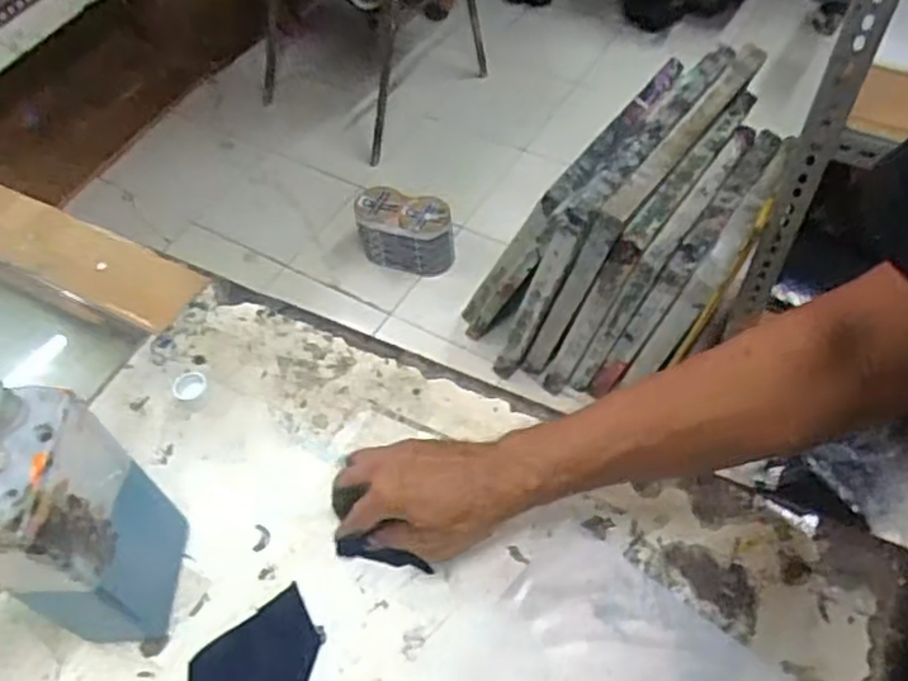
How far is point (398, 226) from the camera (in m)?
1.68
